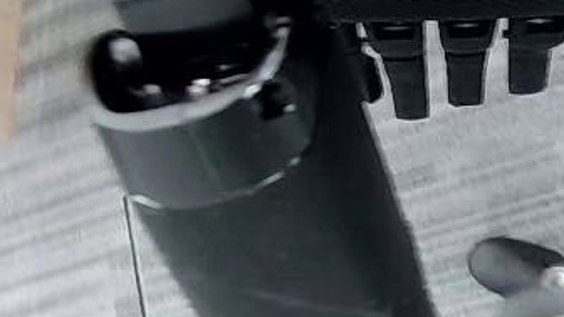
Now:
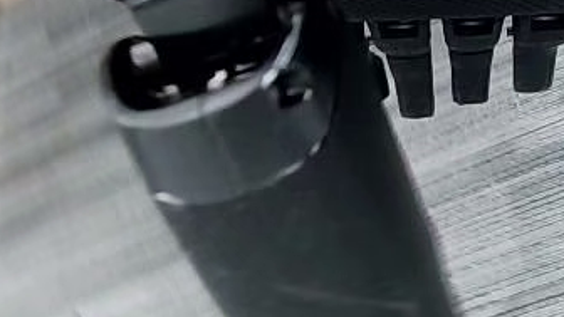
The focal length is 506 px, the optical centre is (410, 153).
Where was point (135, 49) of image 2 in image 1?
on the gripper
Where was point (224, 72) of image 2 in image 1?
on the gripper
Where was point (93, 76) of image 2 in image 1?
out of view
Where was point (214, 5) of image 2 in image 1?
on the gripper
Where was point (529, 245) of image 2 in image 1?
out of view
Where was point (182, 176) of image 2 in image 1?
on the gripper
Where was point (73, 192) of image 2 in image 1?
hidden
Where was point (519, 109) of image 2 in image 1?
out of view
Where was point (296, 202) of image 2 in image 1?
on the gripper
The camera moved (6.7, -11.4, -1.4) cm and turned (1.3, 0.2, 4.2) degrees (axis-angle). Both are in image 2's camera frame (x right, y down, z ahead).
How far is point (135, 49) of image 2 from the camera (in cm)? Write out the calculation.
Match in image 1: it moves with the camera, so can't triangulate
Estimated depth ≈ 6.2 cm
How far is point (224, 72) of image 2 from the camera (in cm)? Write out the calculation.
Match in image 1: it moves with the camera, so can't triangulate
Estimated depth ≈ 6.1 cm
